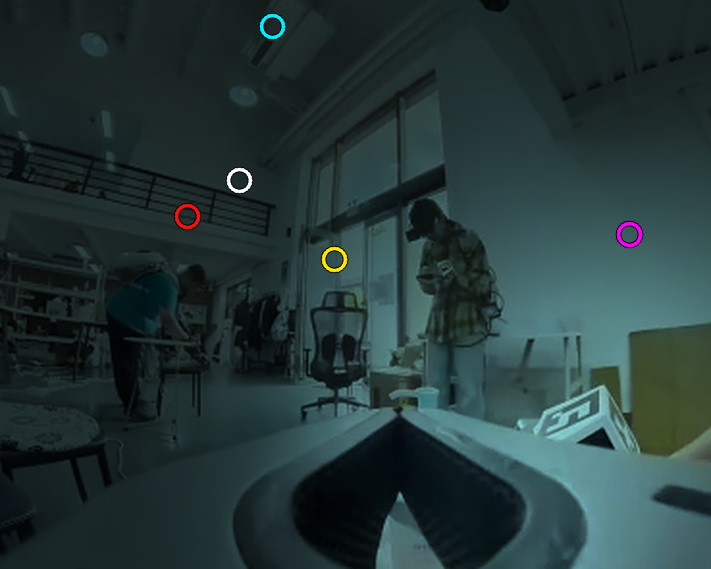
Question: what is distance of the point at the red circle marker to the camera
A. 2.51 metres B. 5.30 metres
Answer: B

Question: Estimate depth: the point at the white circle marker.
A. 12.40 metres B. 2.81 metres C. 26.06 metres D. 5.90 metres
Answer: D

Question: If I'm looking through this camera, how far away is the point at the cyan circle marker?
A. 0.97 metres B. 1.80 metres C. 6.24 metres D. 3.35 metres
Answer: D

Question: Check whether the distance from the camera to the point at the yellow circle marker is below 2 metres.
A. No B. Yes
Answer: A

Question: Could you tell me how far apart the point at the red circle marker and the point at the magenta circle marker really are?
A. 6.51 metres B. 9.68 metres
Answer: A

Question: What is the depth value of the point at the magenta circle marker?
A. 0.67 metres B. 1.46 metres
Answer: B

